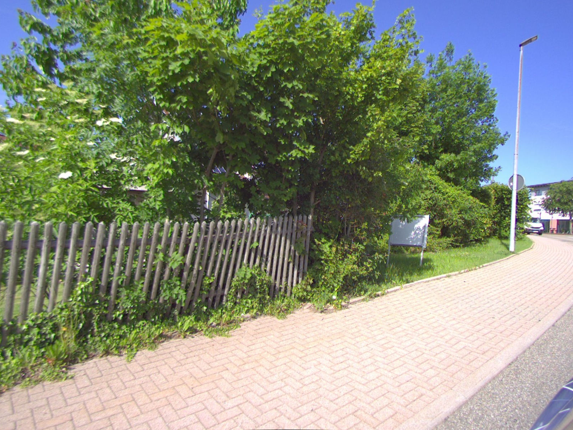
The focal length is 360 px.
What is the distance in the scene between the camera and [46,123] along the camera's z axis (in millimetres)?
4588

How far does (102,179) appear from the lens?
451cm

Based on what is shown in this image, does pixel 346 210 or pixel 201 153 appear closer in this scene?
pixel 201 153

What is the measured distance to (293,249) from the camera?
4.99 m

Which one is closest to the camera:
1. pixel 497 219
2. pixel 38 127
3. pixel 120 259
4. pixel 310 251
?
pixel 120 259

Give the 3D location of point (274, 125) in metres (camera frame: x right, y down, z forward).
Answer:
(-0.15, -1.11, 4.58)

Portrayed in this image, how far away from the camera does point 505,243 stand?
49.7ft

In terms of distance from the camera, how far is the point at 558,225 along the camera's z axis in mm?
63696

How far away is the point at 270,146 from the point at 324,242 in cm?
182

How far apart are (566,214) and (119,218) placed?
6762 centimetres

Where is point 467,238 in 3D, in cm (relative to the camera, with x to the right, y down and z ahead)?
(697, 86, 1367)

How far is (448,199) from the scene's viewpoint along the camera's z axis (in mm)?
12696

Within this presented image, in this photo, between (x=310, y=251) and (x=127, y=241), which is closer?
(x=127, y=241)

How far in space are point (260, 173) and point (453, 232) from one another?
31.6ft

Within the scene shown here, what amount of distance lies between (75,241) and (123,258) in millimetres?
452

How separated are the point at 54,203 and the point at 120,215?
0.67 meters

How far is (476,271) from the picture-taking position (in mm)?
8266

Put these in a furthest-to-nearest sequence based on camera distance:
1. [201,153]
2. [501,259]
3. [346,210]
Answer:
[501,259] > [346,210] > [201,153]

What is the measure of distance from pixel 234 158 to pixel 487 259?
8.79m

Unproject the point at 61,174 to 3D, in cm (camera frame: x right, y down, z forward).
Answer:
(-234, -41, 371)

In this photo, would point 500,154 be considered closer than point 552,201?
Yes

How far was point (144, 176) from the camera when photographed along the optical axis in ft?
12.4

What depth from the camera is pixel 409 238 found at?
897 centimetres
